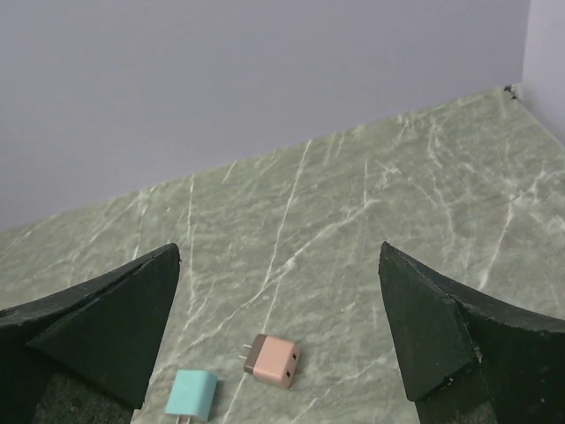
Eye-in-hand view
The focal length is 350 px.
Operator: Do you know how far the fingertips are from the teal plug in millimeters?
Robot: 270 mm
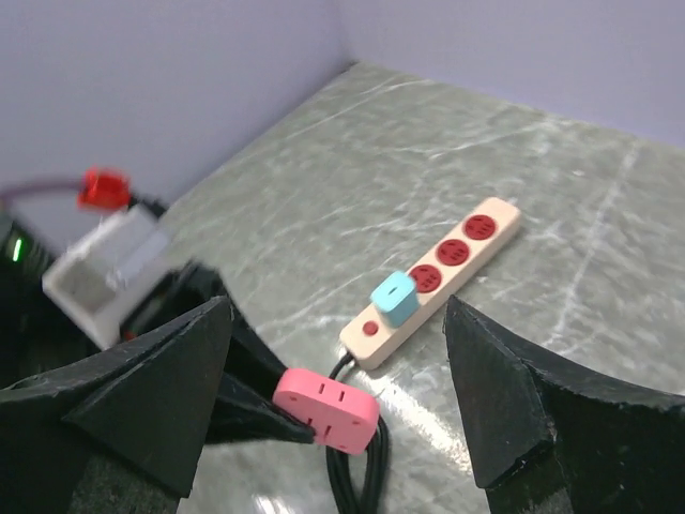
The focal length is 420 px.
Operator: Do you know how far the fingertips are from the teal charger in millimeters?
Robot: 255 mm
